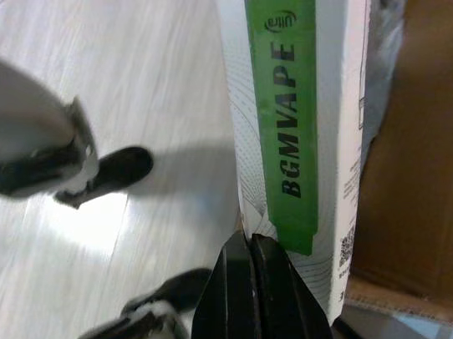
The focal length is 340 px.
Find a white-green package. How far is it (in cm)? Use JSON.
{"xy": [296, 52], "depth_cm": 7.2}
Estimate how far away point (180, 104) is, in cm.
63.5
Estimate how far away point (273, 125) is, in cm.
8.3
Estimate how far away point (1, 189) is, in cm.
32.0
